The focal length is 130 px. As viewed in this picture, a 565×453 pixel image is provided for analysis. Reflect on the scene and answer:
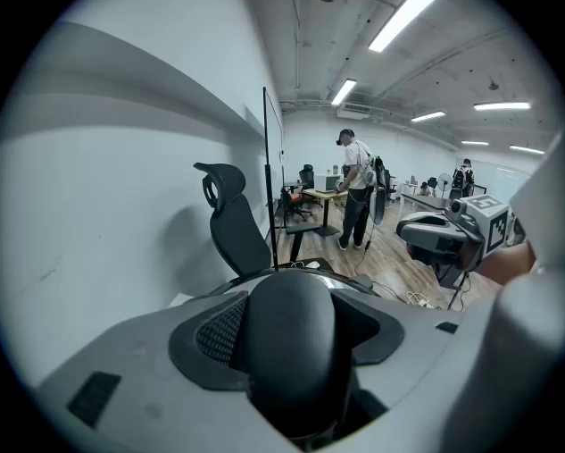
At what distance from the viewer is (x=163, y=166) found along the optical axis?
390 millimetres

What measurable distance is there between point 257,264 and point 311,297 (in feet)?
1.59

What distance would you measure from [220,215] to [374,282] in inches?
61.64

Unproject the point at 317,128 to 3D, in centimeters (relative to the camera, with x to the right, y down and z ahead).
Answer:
(110.7, -315.1, 369.3)

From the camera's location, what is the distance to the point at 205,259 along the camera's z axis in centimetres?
66.6

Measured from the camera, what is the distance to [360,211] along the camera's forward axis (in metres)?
1.56

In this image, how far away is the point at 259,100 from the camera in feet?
3.53

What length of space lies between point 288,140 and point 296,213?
8.473 ft

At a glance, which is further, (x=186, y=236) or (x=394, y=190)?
(x=394, y=190)

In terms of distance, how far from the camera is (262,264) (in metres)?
0.62

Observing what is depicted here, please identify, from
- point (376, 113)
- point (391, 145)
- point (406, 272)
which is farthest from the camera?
point (391, 145)

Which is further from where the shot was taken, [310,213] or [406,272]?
[310,213]

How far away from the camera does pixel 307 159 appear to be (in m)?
4.03

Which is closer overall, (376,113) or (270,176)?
(270,176)

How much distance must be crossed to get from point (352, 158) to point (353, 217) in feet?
2.36

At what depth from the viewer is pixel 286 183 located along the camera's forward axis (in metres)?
3.30

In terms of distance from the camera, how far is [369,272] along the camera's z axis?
1353mm

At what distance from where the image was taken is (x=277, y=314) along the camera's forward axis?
8.7 centimetres

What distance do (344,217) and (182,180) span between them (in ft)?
5.70

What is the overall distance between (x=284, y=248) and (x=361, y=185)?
1.31 metres

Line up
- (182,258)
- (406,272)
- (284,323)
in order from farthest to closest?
(406,272), (182,258), (284,323)

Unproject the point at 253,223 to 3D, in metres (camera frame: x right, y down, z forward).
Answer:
(-0.156, -0.015, 0.727)

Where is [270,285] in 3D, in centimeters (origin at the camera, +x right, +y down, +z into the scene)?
(-1.0, 4.9, 10.6)
